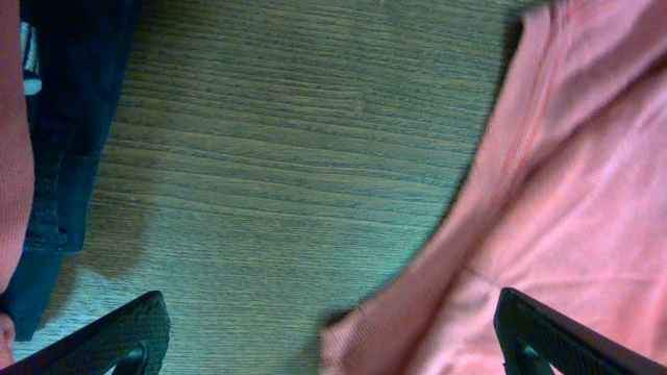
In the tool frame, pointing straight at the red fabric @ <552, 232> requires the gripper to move down.
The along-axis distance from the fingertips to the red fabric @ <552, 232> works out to 7.6 centimeters.
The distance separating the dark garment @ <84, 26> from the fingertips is 12.1 centimeters.
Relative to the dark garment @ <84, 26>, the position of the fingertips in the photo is lower.
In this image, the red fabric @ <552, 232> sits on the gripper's right.
